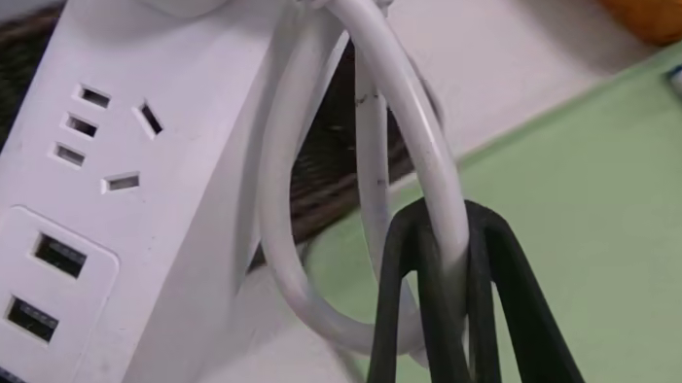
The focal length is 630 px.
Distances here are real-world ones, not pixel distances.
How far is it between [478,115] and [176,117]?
339 millimetres

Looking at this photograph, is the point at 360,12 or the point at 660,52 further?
the point at 660,52

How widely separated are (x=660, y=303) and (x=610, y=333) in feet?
0.13

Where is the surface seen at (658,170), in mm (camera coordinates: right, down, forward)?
(226, -15, 429)

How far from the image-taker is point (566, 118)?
1.489 ft

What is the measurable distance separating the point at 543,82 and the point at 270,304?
262 millimetres

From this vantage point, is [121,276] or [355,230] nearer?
[121,276]

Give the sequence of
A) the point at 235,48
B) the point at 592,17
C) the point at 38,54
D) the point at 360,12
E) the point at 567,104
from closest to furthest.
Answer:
the point at 360,12
the point at 235,48
the point at 38,54
the point at 567,104
the point at 592,17

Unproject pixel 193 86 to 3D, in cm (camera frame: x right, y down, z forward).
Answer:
(-3.5, -2.5, 15.6)

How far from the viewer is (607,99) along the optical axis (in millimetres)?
459

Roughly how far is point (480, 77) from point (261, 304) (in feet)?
0.77

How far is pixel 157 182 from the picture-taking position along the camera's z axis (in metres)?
0.15

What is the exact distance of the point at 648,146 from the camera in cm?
43.8

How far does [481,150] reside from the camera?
44.2cm

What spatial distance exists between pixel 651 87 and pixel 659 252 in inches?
5.40

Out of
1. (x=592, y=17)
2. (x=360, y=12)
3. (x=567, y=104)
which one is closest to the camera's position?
(x=360, y=12)

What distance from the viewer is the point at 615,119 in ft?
1.48

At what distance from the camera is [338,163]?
0.45 metres

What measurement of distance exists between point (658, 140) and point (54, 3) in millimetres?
407

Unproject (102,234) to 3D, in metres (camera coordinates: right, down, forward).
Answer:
(-0.057, 0.011, 0.156)

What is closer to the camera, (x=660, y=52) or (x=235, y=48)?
(x=235, y=48)

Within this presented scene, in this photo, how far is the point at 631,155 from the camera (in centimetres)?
43.6

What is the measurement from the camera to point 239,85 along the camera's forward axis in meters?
0.15
